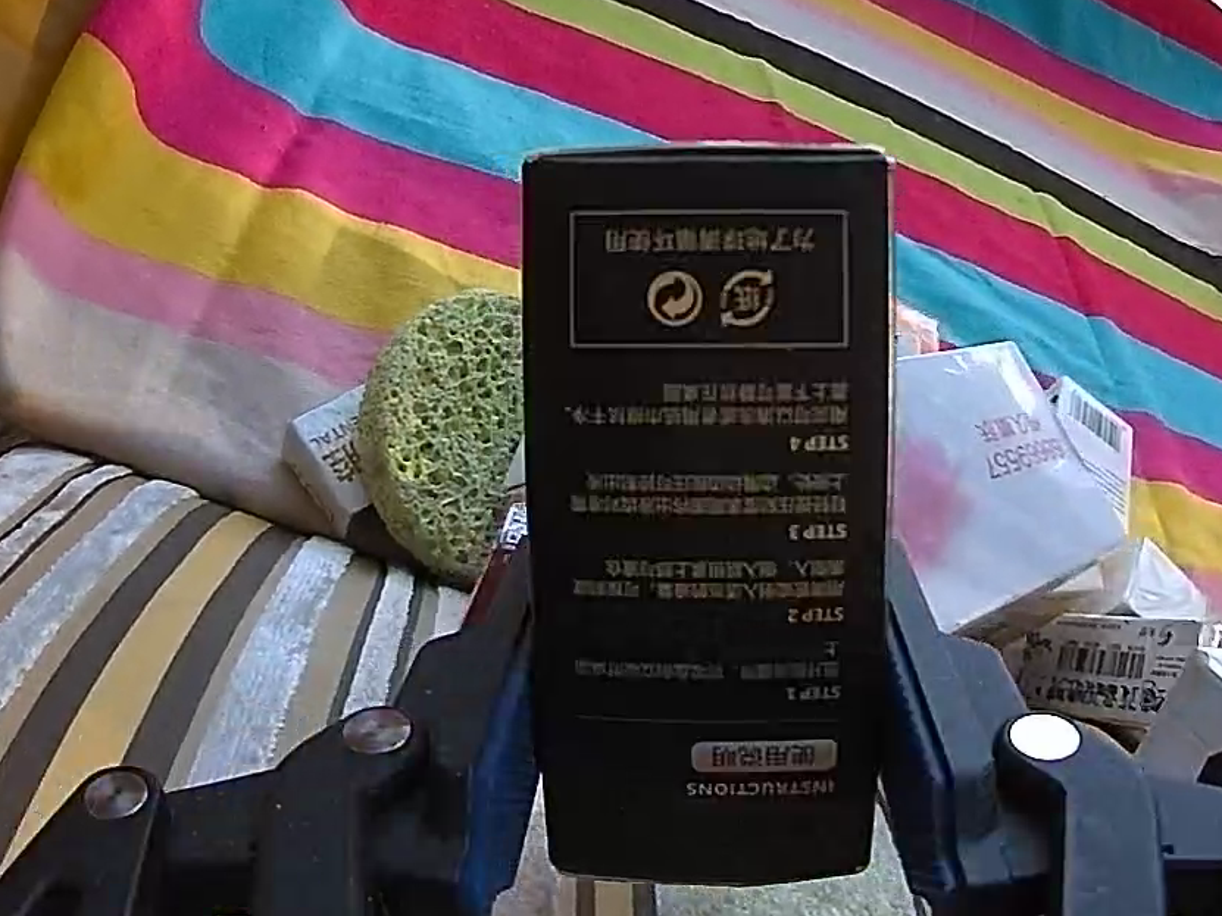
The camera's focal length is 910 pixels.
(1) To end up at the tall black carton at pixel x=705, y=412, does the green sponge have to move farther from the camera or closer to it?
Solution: closer
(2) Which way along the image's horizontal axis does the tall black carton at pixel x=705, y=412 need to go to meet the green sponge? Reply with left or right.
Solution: left
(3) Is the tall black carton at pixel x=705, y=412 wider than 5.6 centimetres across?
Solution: nope
